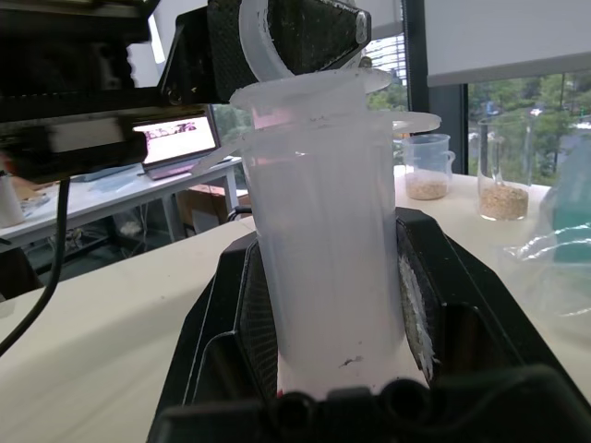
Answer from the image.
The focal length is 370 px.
Assess if pixel [482, 202] is at a larger distance from the camera than pixel [509, 306]. Write 1 for yes and 0 for no. Answer: 1
distance camera the syringe at [323, 231] Answer: 75 mm
How far off is pixel [299, 266] from whoever took this picture? Answer: 78 mm
What's the distance from my viewpoint to pixel [524, 168]? Answer: 452 mm
Estimate the camera's range to pixel [551, 410]. Answer: 53 mm
